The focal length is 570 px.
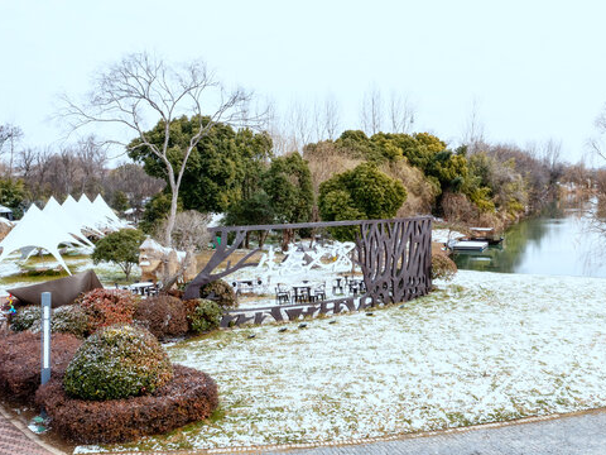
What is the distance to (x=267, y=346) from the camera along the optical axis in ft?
34.3

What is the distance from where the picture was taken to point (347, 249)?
14.6 meters

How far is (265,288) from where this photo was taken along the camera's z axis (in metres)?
17.0

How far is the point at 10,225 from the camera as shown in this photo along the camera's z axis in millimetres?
26551

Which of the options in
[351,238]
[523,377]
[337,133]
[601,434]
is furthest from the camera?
[337,133]

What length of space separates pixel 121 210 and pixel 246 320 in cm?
4256

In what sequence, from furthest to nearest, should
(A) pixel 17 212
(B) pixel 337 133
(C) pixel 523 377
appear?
1. (B) pixel 337 133
2. (A) pixel 17 212
3. (C) pixel 523 377

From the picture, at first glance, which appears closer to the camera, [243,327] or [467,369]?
[467,369]

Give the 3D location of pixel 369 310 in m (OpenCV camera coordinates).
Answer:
(1.63, 2.02, 13.76)

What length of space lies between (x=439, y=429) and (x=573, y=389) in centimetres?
247

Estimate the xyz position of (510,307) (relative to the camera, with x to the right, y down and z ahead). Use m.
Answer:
(5.14, 1.99, 13.64)

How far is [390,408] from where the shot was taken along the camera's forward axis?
23.6 ft

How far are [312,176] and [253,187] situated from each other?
508cm

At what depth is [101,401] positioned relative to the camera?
6.71 m

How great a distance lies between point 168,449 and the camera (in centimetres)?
626

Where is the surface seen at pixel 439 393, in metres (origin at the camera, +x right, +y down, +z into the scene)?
(1.89, 2.30, 7.69)

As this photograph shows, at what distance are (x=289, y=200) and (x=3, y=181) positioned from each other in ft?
84.1

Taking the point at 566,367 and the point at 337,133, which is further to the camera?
the point at 337,133

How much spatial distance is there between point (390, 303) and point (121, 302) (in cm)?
661

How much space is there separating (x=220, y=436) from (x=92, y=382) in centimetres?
162

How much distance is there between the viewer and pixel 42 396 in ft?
23.5

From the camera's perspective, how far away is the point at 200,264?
24556 mm

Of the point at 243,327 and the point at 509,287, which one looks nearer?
the point at 243,327
